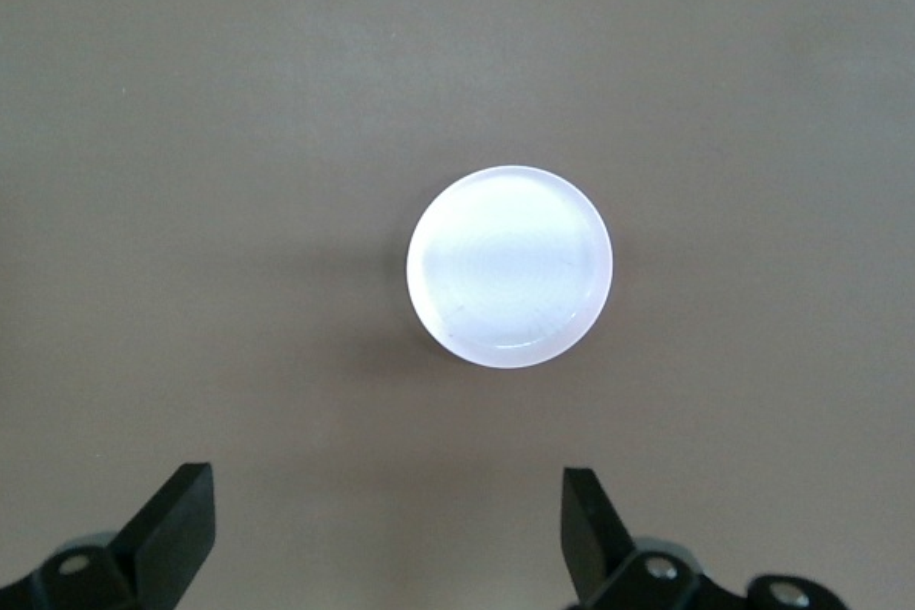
Query: Does the TCP fall short of the white plate at (510, 266) after 83cm along its heading? Yes or no?
Result: no
Query: From the wrist camera view, is the white plate at (510, 266) on the gripper's left side? Yes or no?
Result: no
Query: To line the tool tip up with the white plate at (510, 266), do you move up or down in the image?
Result: That's a move up.
